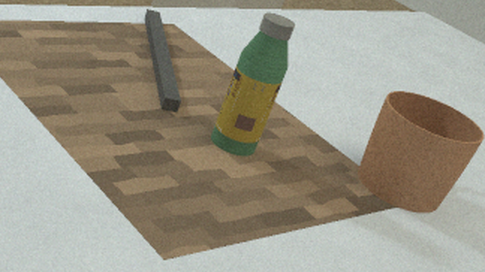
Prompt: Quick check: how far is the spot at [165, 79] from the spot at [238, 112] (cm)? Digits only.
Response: 12

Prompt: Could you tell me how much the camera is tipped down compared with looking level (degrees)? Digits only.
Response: 25

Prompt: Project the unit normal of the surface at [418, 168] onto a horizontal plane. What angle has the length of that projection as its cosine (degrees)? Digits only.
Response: 4

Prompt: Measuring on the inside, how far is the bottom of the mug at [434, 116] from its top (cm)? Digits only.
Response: 8

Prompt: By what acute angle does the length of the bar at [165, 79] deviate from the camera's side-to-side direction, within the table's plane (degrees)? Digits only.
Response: 79

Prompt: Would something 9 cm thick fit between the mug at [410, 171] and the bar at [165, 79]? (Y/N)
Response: Y

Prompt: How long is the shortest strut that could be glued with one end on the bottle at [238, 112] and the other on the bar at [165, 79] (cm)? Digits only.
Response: 4

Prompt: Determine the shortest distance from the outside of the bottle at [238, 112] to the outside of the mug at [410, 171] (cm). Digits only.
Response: 10

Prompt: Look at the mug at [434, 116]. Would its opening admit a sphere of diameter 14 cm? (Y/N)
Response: N

